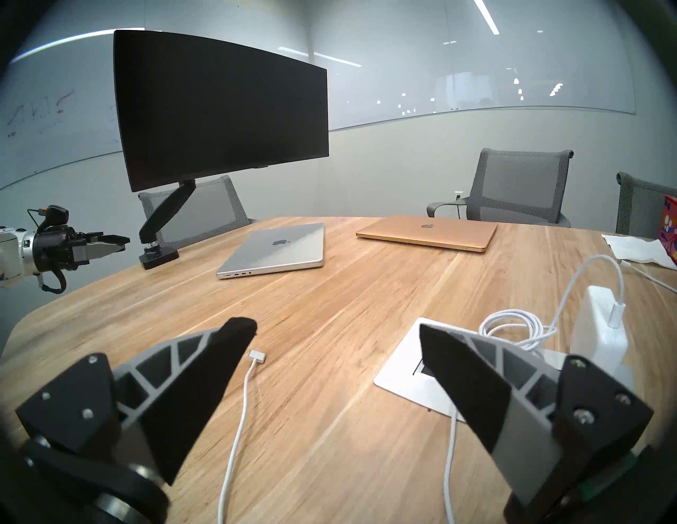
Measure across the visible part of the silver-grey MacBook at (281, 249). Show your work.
True span ~ 22.2 cm
Endpoints: (230, 256), (323, 244)
Span in pixels = sqrt((323 - 230)**2 + (256 - 244)**2) = 94 px
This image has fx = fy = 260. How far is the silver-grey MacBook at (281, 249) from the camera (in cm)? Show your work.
Distance = focal length * true span / span in pixels = 260 * 22.2 / 94 = 61.4 cm
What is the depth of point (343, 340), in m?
0.303
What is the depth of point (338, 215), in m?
3.103
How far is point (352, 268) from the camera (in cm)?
49.0
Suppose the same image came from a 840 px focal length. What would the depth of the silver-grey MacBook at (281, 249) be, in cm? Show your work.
Distance = focal length * true span / span in pixels = 840 * 22.2 / 94 = 198.4 cm
